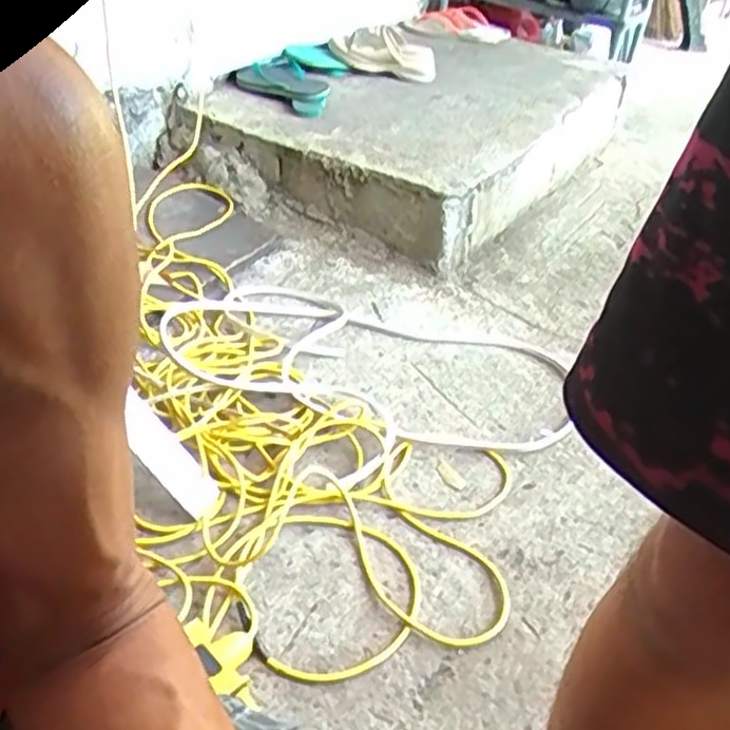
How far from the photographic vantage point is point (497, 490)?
1.03m

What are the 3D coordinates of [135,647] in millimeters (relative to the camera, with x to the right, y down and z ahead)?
(-102, 125, 340)

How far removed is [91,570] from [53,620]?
38mm

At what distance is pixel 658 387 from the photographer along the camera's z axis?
0.23m

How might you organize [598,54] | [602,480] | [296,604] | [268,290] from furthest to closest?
[598,54]
[268,290]
[602,480]
[296,604]

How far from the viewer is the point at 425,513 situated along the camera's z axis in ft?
3.21

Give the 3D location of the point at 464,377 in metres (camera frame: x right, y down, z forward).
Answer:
(0.159, 0.019, 1.222)

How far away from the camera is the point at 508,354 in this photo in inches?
50.23

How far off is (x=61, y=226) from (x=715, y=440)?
0.20 metres

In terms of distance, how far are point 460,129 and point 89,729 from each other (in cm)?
148.8

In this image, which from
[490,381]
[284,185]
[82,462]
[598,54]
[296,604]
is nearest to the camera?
[82,462]

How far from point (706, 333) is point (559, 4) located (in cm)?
227.6

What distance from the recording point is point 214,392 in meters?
1.06

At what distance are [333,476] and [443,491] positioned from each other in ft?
0.49

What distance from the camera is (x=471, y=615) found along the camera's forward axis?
2.879ft

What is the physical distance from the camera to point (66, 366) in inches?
10.11

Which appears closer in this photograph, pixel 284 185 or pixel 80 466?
pixel 80 466

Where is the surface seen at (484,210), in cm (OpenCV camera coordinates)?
(23.6, -30.4, 150.7)

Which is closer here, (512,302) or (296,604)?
(296,604)

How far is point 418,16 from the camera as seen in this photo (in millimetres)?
2177

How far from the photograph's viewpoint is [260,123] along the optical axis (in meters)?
1.53

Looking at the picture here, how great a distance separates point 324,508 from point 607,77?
155.7 cm

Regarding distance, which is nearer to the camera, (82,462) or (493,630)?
(82,462)
